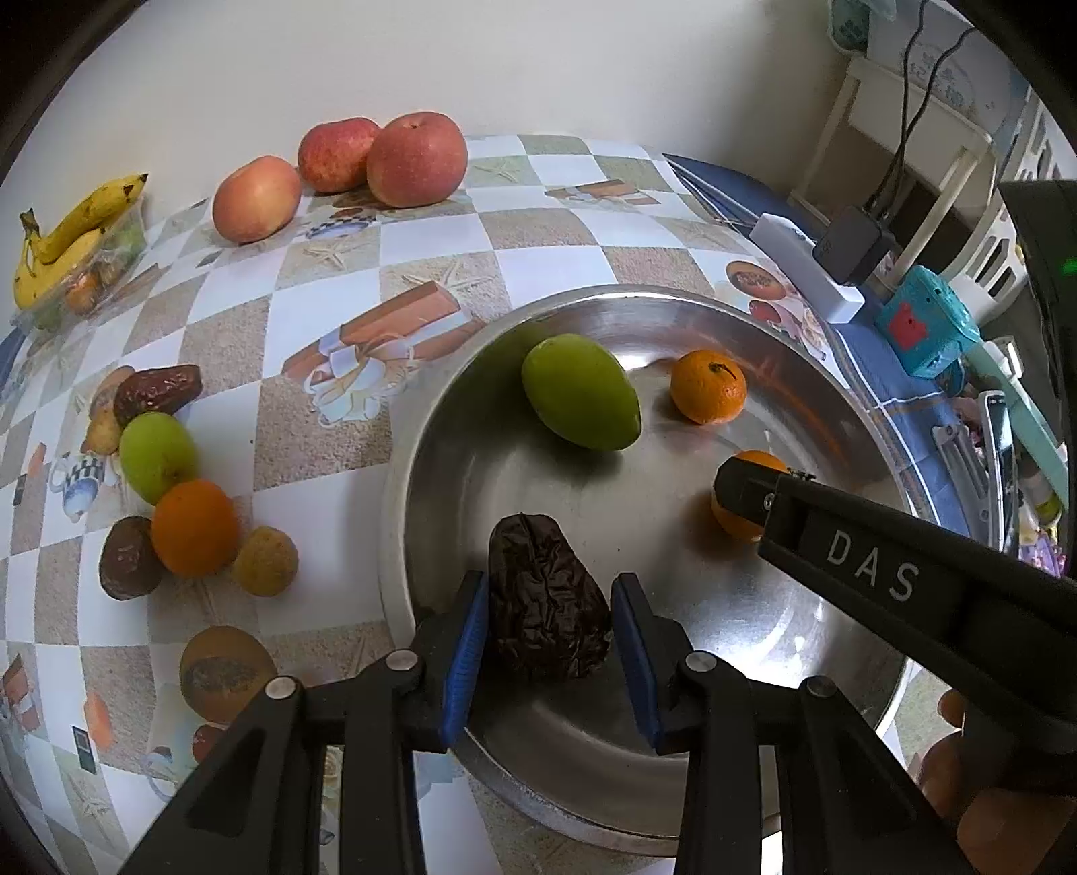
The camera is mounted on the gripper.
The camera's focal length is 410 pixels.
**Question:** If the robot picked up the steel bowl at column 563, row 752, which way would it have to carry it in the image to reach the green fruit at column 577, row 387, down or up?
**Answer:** Up.

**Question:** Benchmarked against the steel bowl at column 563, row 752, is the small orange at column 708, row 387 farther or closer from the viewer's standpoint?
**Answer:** Farther.

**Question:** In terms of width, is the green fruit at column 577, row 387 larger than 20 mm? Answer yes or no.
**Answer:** Yes.

